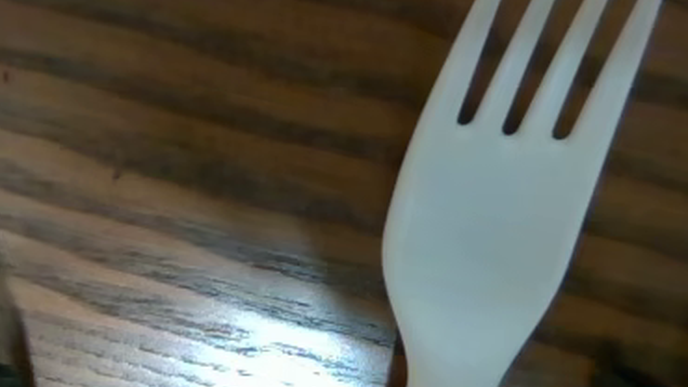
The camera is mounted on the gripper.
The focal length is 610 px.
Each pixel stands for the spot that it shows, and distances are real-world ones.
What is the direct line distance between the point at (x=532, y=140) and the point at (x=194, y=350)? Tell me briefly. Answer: Looks like 6.0 cm.
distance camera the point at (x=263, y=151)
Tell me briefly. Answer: Maybe 8.4 cm.
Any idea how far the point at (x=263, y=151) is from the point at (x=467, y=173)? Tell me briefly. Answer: The distance is about 2.8 cm.
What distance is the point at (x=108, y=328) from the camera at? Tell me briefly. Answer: About 9.3 cm.
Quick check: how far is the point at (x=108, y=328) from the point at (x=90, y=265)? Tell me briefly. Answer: Close to 1.1 cm.
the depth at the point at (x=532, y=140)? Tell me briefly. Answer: It's 8.3 cm away.
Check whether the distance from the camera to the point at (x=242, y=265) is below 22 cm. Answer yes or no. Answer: Yes.
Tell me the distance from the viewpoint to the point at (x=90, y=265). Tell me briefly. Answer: It's 8.9 cm away.
